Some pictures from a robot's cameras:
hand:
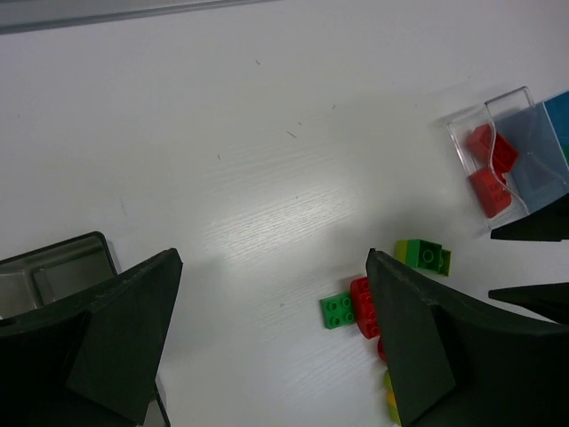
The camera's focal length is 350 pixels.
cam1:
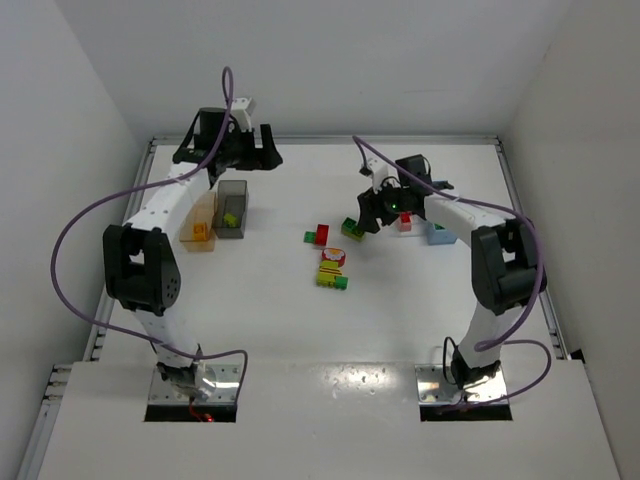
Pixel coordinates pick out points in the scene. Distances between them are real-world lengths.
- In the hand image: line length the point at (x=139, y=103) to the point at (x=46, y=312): 0.297m
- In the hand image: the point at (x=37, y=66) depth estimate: 0.310m
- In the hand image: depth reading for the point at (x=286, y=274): 0.365m
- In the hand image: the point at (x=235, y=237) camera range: 0.351m
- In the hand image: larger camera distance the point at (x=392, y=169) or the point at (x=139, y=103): the point at (x=392, y=169)
